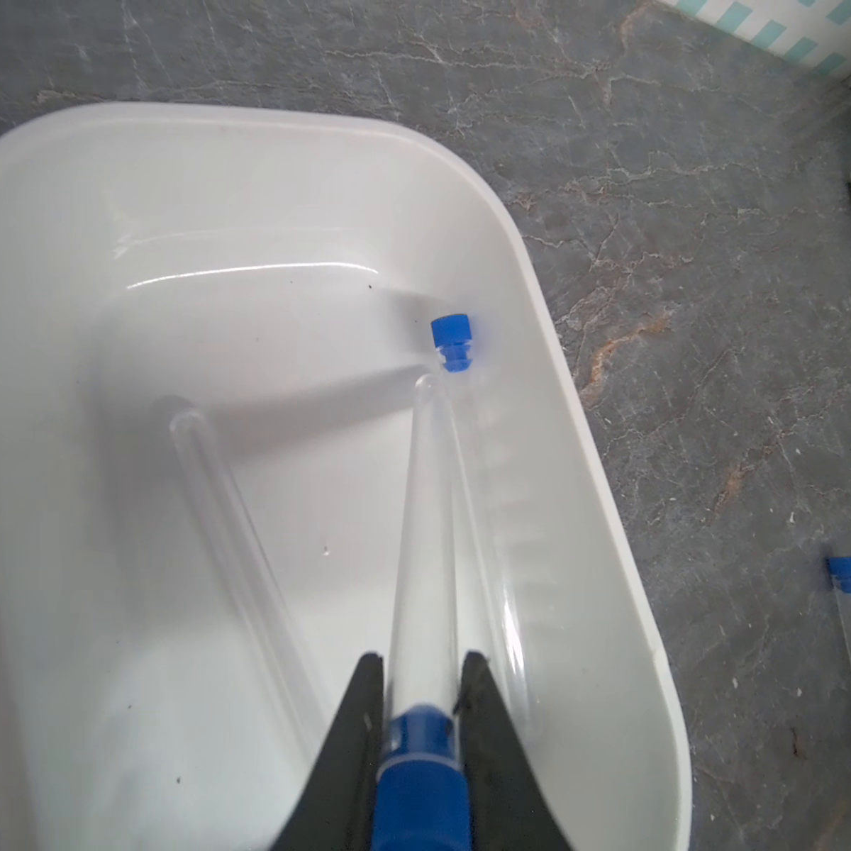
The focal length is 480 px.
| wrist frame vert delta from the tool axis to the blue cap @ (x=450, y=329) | Up: 1 inch |
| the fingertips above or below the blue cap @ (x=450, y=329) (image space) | Below |
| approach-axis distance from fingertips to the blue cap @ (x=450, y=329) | 5 inches |
